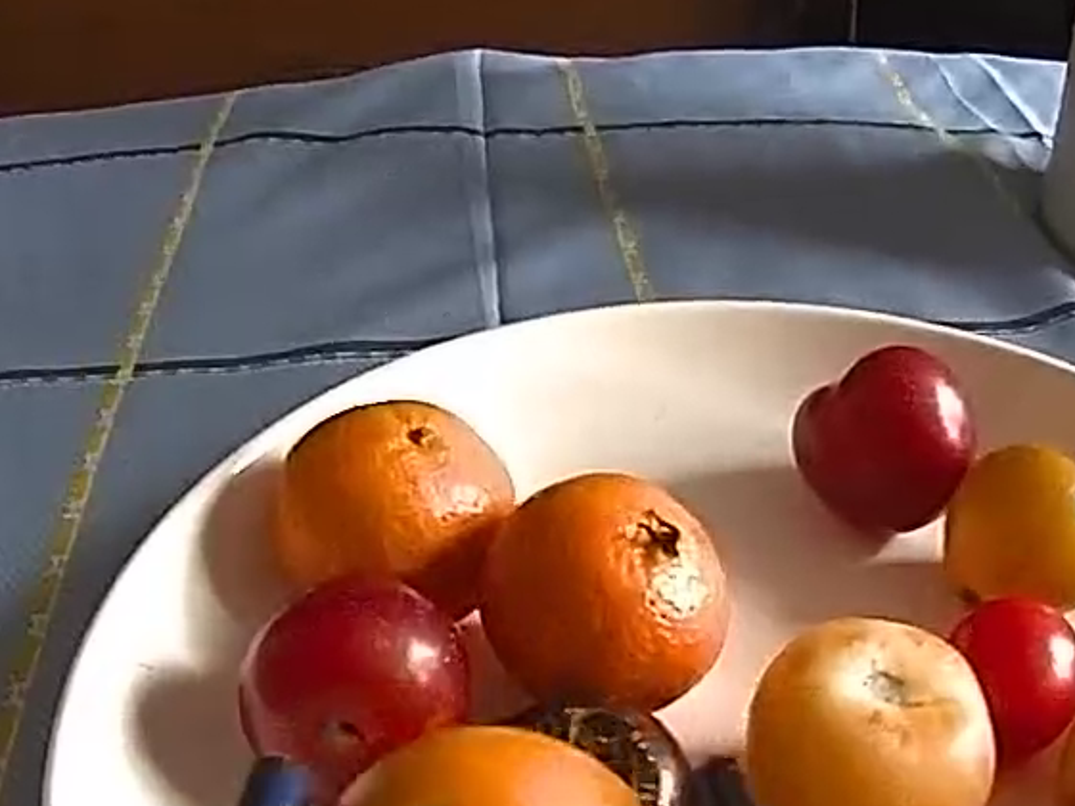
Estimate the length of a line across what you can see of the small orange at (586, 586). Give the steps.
Physical size ≈ 4.2 cm
Endpoints: (487, 575), (731, 604)
Apparent size = sqrt((731 - 487)^2 + (604 - 575)^2) = 246 px
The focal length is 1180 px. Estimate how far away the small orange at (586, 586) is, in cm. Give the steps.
Distance from the camera = focal length * physical size / apparent size = 1180 * 4.2 / 246 = 20.1 cm
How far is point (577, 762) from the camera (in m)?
0.11
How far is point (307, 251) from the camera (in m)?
0.39
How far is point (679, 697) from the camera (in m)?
0.20
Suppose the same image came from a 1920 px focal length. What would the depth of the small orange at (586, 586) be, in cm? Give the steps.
Distance from the camera = focal length * physical size / apparent size = 1920 * 4.2 / 246 = 32.8 cm
